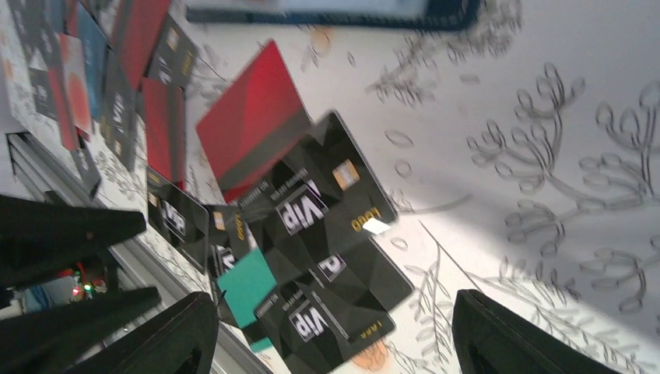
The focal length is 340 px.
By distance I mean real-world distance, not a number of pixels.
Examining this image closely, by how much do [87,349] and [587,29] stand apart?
0.21 meters

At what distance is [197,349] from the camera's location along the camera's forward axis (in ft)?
0.28

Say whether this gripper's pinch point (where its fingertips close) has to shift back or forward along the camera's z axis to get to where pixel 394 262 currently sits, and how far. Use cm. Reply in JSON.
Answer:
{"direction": "forward", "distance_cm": 4.3}

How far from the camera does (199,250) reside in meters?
0.23

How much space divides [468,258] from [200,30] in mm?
180

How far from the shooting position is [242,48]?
16.8 cm

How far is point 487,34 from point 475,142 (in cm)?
3.3

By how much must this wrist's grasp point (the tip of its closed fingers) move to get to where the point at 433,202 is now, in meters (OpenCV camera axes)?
(0.035, -0.029, 0.027)

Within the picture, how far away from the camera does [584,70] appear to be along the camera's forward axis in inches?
3.50

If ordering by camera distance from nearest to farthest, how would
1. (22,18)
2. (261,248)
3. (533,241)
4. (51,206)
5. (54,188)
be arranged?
(533,241) < (51,206) < (261,248) < (22,18) < (54,188)

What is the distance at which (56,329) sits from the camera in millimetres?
130

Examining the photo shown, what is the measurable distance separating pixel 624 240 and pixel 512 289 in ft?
0.11

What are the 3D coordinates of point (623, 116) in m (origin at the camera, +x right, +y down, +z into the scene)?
(0.076, -0.019, 0.086)

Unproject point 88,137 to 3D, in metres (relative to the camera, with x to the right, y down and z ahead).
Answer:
(-0.241, -0.052, 0.328)

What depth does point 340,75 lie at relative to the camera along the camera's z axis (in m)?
0.14

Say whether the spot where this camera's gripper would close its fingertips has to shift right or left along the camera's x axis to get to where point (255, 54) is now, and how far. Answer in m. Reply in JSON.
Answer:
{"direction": "left", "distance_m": 0.039}

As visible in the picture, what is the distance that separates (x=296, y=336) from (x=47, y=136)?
0.43 m

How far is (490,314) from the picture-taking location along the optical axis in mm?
76

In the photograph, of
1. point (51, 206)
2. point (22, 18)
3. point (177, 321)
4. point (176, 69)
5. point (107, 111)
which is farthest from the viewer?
point (22, 18)

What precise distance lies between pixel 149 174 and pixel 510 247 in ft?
0.82

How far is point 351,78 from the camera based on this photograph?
0.13 m

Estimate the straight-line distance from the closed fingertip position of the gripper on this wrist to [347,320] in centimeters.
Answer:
7.0

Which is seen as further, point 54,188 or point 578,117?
point 54,188

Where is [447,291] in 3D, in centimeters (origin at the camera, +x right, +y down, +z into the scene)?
(4.4, 3.8, 12.6)

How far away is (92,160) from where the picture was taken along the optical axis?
333 millimetres

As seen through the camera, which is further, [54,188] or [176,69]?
[54,188]
